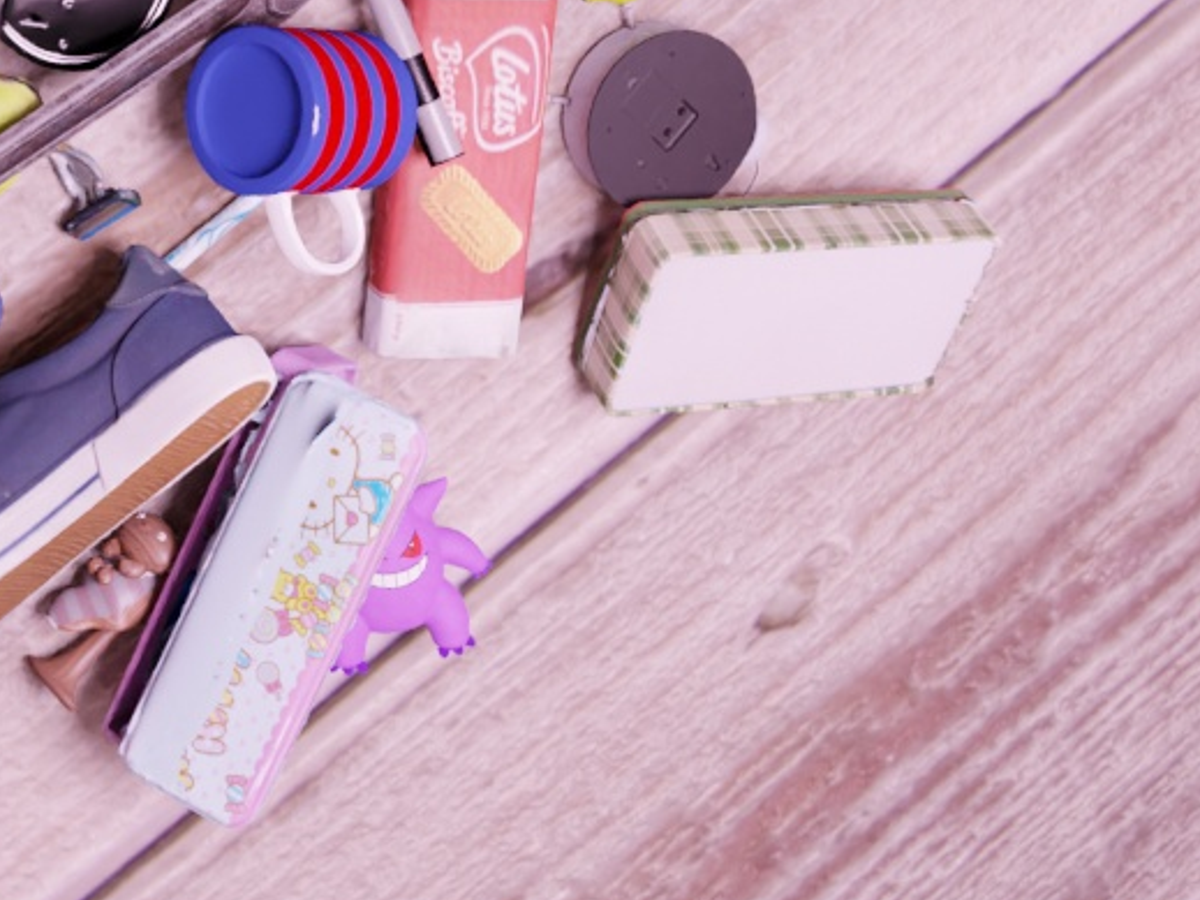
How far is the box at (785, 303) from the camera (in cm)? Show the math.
Opposite edges: (591, 306), (979, 284)
True span ≈ 19.9 cm
Apparent span = √((979 - 591)² + (306 - 284)²) = 389 px
Focal length ≈ 2120 px
Distance from the camera = focal length × true span / apparent span = 2120 × 19.9 / 389 = 108.5 cm
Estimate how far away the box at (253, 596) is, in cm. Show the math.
Opposite edges: (369, 392), (183, 806)
True span ≈ 21.4 cm
Apparent span = √((369 - 183)² + (806 - 392)²) = 454 px
Distance from the camera = focal length × true span / apparent span = 2120 × 21.4 / 454 = 99.9 cm
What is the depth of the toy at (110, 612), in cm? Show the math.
Opposite edges: (165, 519), (40, 682)
True span ≈ 9.9 cm
Apparent span = √((165 - 40)² + (682 - 519)²) = 205 px
Distance from the camera = focal length × true span / apparent span = 2120 × 9.9 / 205 = 102.4 cm
